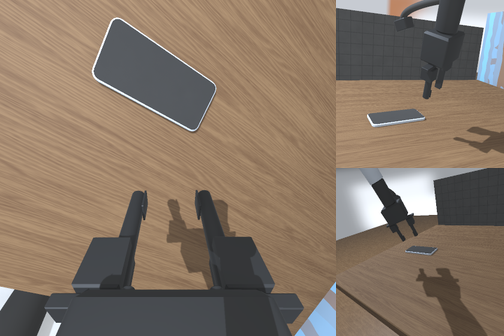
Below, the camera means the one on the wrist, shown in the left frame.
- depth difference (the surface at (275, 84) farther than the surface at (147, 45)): 6.4 centimeters
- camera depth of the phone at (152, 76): 21.1 centimeters
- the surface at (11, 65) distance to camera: 18.2 centimeters
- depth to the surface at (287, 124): 29.0 centimeters
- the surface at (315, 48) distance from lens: 26.7 centimeters
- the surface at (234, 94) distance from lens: 25.3 centimeters
